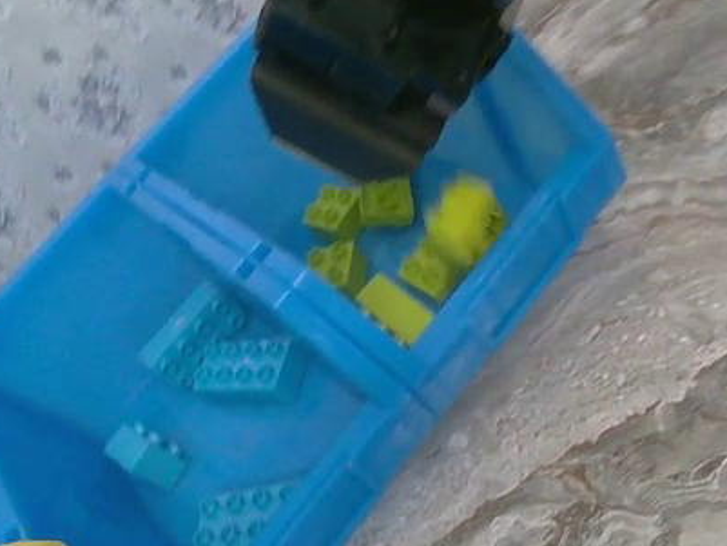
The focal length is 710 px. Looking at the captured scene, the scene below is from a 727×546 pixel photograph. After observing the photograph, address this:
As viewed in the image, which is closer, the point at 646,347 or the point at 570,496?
the point at 570,496

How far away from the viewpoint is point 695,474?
27.3 cm

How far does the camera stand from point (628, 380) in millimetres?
312

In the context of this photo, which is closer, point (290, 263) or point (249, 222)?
point (290, 263)

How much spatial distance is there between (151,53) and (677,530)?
0.476 meters

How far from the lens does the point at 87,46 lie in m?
0.527

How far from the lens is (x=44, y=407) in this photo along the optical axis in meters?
0.444

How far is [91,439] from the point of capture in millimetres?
450

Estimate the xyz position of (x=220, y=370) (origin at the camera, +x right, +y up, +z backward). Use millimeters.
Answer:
(-82, -57, -417)

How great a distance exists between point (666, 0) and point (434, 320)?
28.5 cm

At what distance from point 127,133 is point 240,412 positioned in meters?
0.262

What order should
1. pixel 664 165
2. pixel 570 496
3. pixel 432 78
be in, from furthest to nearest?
pixel 664 165 > pixel 570 496 > pixel 432 78

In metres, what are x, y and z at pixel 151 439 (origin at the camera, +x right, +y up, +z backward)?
(-0.119, -0.095, -0.406)

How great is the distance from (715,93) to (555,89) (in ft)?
0.410

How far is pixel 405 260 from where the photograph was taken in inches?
16.81

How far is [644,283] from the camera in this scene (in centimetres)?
33.7

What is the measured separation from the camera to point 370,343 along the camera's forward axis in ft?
0.982

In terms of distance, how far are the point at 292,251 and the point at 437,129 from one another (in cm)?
26.5

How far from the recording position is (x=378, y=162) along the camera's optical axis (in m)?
0.241

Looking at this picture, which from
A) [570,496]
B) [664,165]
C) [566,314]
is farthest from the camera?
[664,165]

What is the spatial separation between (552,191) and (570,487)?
0.437ft

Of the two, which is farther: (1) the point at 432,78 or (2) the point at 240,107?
(2) the point at 240,107

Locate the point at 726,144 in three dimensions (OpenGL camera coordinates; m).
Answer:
(0.189, 0.067, -0.359)
